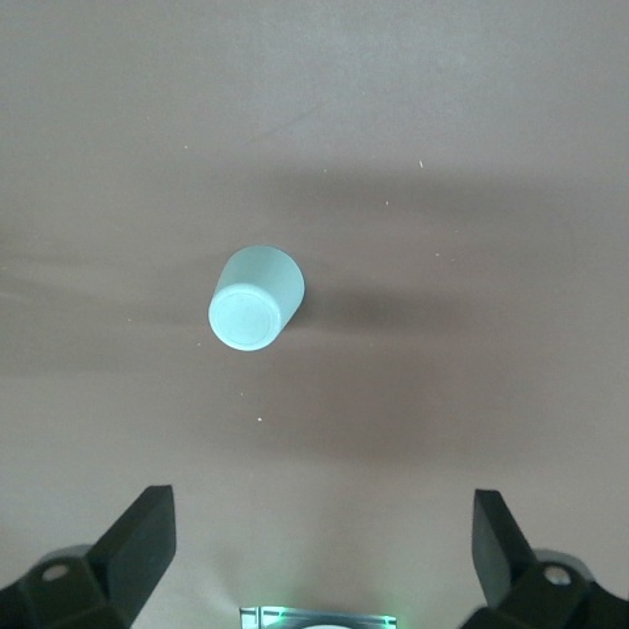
[INFO] the light blue cup side-to-side offset from the fingertips (cm): 6.5 left
[INFO] forward fingertip travel left to the light blue cup (cm): 22.8
[INFO] the light blue cup vertical misalignment, end effector frame (cm): 5.1 up
